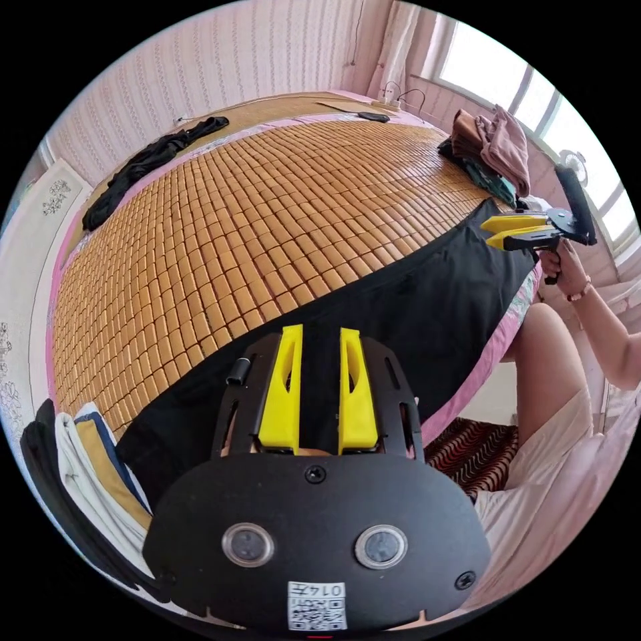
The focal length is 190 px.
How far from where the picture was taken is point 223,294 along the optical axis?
0.26 metres

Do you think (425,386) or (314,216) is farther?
(314,216)

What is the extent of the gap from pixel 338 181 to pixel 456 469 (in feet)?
2.43

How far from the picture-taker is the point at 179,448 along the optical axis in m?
0.18

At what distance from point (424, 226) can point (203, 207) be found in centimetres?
47.4

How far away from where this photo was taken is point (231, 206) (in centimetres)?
31.2

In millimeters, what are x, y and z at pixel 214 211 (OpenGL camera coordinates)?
(-224, 237, -306)

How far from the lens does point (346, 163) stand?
0.38 metres

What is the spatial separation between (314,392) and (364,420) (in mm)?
164

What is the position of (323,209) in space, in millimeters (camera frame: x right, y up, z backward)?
(0, 224, -321)

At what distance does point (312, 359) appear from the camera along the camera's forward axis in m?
0.23

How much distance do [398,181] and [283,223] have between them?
331 millimetres

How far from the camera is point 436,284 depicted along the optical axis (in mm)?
278

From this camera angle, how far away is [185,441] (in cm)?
19.0

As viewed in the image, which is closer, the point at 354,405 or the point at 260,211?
the point at 354,405

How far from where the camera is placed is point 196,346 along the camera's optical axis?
0.23m

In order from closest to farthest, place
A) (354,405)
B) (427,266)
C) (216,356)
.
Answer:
(354,405) < (216,356) < (427,266)

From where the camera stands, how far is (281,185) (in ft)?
1.11

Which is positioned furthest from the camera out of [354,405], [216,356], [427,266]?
[427,266]

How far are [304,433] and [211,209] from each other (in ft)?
1.46

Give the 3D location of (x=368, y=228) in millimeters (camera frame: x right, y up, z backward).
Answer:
(84, 180, -312)

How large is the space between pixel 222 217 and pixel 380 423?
413 millimetres

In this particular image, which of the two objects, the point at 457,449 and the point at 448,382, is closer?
the point at 448,382
